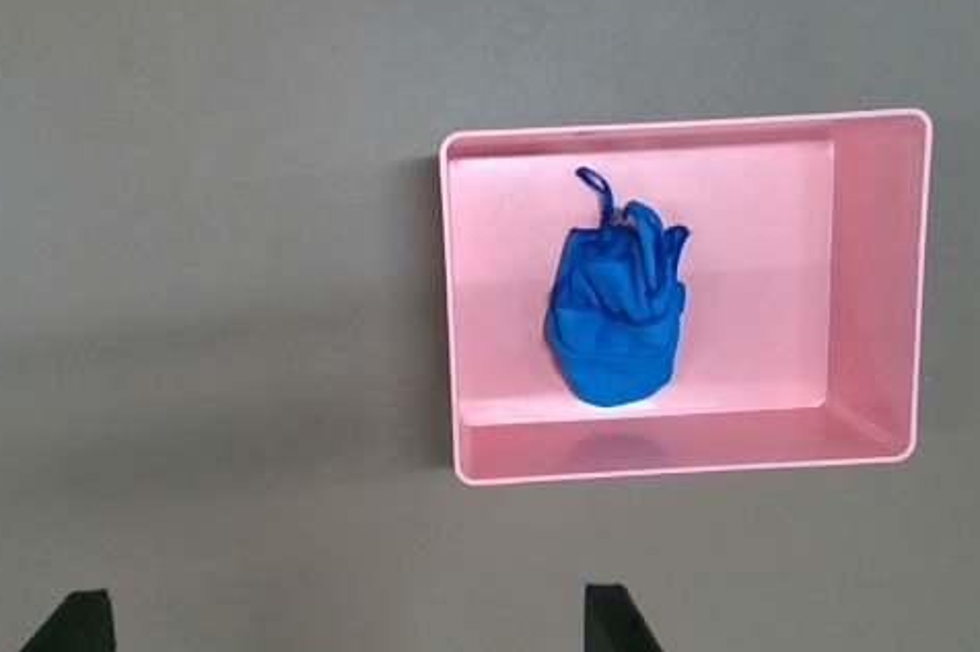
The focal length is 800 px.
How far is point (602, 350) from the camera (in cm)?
62.1
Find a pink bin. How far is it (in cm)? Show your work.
Position in the image: (880, 288)
Endpoints: (448, 309), (920, 286)
Apparent size = √((920 − 448)² + (309 − 286)²) = 473 px
Real size ≈ 33.2 cm
Distance = focal length × real size ÷ apparent size = 800 × 33.2 ÷ 473 = 56.2 cm
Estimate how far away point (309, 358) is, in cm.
64.3
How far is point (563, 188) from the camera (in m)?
0.618
